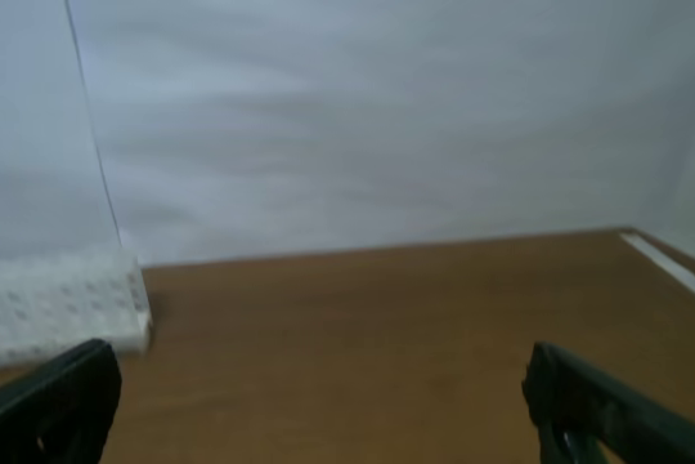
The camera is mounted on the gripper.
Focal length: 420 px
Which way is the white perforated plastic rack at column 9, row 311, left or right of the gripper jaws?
To line up with the white perforated plastic rack at column 9, row 311, the gripper must shift left.
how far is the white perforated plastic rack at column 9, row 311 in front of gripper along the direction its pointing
Only counting the approach direction, the white perforated plastic rack at column 9, row 311 is forward of the fingertip plane by 195mm.
